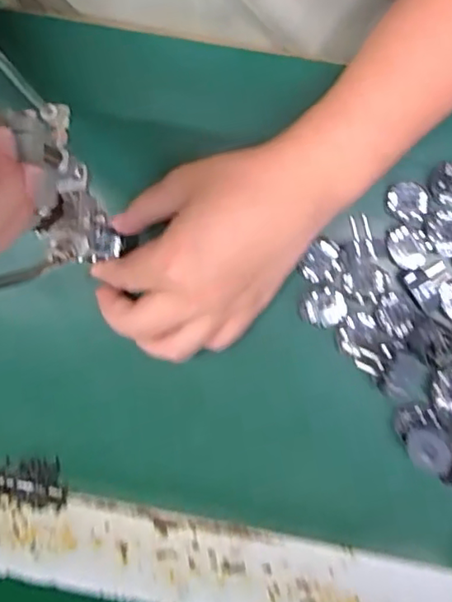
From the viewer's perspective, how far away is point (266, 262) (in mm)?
338

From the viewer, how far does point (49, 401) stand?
1.365ft

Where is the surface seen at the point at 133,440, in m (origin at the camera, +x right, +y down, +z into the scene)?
(-0.052, 0.077, 0.405)

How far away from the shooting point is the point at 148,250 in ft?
1.093

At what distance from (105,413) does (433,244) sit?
23.2 cm

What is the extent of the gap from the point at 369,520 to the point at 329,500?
1.01 inches

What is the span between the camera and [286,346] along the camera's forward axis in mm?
377

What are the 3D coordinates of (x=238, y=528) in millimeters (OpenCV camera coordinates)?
(13, 126, 395)

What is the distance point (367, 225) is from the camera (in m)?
0.361

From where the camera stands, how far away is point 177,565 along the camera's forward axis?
402 millimetres

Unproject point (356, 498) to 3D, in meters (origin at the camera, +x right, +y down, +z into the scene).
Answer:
(0.081, 0.108, 0.372)

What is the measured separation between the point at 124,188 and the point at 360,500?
0.768ft

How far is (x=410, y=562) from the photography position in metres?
0.377

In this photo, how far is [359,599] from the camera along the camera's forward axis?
38.5cm

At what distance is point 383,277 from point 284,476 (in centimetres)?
13.0

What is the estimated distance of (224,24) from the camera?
1.154ft

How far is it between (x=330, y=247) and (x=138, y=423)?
0.530ft
